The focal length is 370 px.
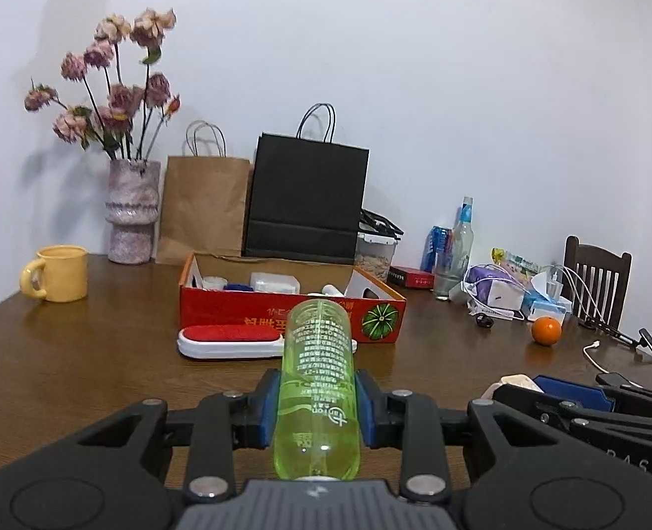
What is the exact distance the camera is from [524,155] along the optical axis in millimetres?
1044

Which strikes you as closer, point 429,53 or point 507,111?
point 429,53

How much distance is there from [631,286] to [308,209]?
4.662 feet

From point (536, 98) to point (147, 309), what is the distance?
1266 millimetres

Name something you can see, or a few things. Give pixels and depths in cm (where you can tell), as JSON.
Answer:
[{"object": "red box", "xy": [291, 298]}, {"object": "brush", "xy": [236, 335], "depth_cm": 43.8}, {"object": "green bottle", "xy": [318, 388], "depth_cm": 12.7}, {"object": "yellow mug", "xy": [57, 273], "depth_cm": 48.1}]

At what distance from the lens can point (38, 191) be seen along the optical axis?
0.774 metres

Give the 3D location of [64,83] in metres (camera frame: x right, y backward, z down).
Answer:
(-0.691, -0.722, -0.501)

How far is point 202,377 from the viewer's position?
382 mm

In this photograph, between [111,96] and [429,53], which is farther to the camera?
[429,53]

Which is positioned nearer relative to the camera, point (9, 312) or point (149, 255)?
point (9, 312)

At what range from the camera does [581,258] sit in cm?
107.4

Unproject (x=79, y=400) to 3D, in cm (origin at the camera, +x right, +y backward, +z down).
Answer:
(-24.1, -28.6, 13.0)

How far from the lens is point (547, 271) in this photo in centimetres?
102.3

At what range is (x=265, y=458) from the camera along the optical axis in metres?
0.270

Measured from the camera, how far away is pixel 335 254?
871 millimetres

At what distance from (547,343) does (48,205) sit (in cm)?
124.3

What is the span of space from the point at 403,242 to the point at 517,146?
508mm

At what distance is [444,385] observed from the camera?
1.465 feet
